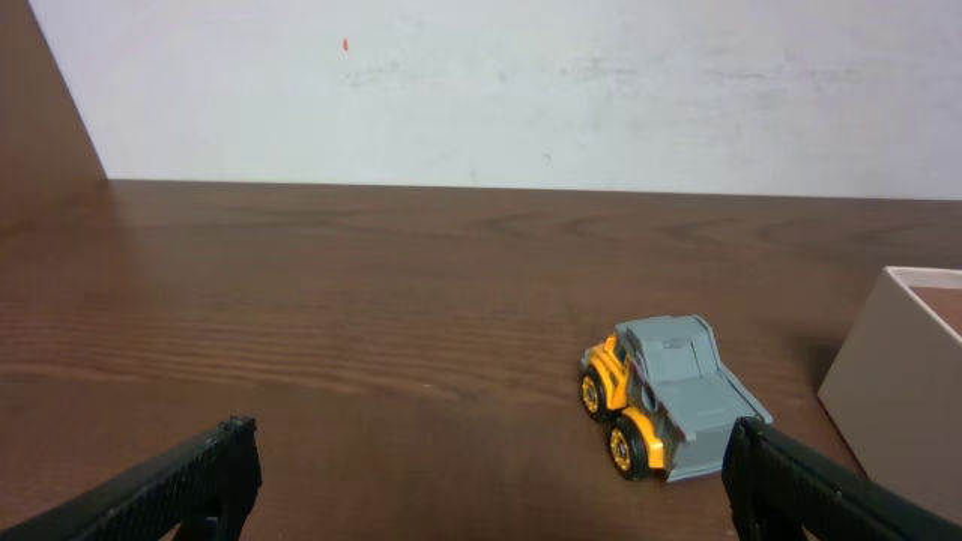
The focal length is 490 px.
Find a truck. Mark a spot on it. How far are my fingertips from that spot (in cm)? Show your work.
Where the fingertips would meet: pixel (480, 444), depth ≈ 9.5 cm
Truck: pixel (669, 400), depth ≈ 24.1 cm
Forward = object depth - fingertip depth = 24.1 - 9.5 = 14.6 cm
Right of the fingertips ≈ 9.2 cm
Down from the fingertips ≈ 3.0 cm
Straight-line distance = √(forward² + right² + down²) = √(14.6² + 9.2² + 3.0²) = 17.5 cm
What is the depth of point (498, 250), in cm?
49.1
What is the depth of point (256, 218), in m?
0.56
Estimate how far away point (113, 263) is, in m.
0.48
